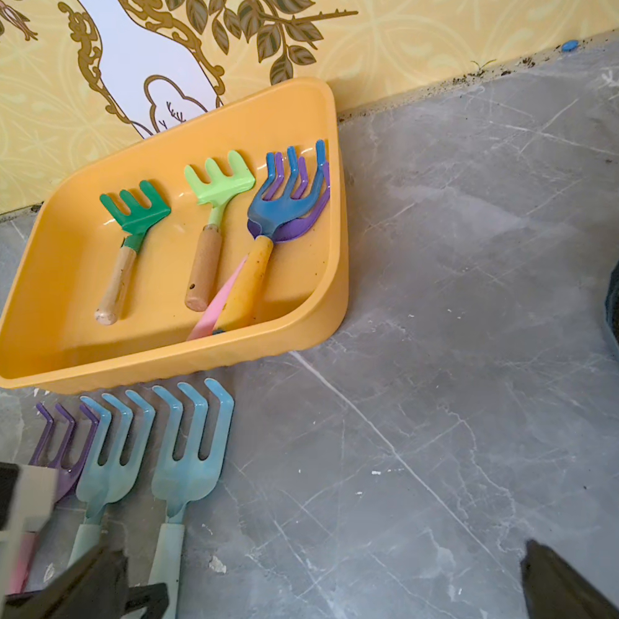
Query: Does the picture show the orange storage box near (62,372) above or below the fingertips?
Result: above
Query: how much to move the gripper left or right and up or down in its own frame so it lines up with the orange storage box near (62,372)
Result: left 8.0 inches / down 3.8 inches
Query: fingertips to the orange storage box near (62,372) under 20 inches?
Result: yes
